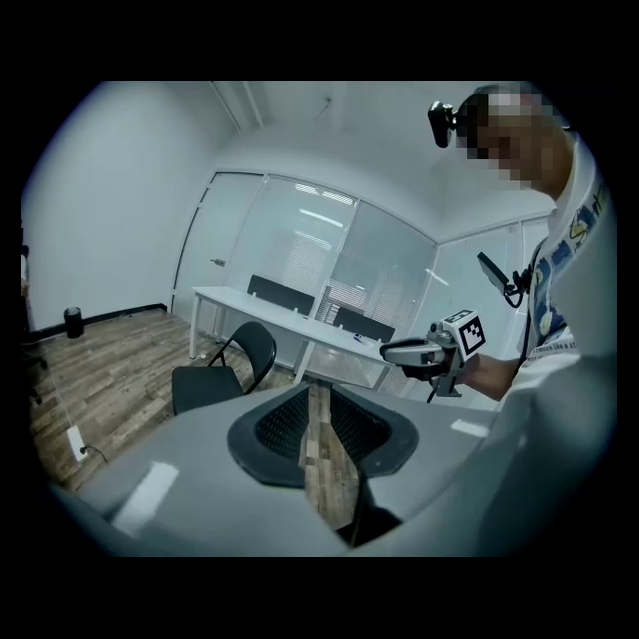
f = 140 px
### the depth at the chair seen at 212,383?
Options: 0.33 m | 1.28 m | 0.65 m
0.65 m

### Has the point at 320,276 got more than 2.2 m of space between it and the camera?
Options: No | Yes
No

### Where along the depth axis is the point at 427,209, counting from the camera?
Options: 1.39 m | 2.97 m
1.39 m

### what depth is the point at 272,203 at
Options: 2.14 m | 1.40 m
1.40 m

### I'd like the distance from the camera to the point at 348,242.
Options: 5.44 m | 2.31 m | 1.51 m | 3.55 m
1.51 m

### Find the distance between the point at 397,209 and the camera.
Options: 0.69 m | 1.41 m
1.41 m

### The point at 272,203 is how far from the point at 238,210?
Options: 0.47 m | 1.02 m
0.47 m

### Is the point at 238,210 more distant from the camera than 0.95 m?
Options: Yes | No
Yes

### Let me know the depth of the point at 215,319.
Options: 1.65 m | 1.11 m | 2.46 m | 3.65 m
1.65 m

